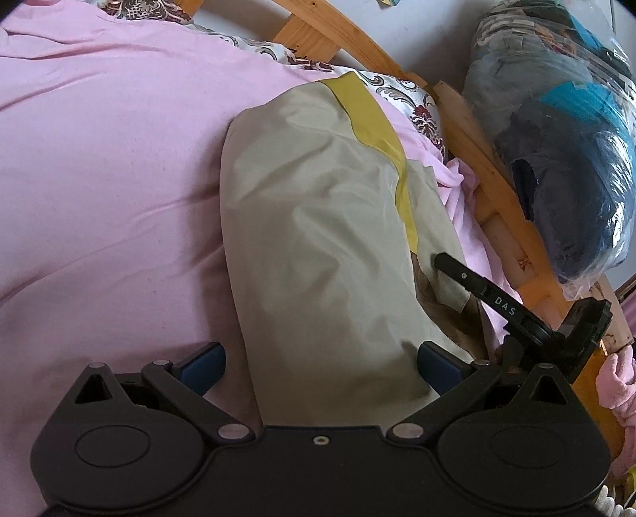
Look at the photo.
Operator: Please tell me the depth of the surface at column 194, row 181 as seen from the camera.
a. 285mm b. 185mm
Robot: b.
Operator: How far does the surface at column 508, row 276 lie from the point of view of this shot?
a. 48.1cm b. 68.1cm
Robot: a.
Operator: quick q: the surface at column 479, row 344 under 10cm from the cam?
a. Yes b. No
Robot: b.
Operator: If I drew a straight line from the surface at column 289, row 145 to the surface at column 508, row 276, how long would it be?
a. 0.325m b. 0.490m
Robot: b.
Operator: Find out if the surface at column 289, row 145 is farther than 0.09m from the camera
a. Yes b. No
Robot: a.
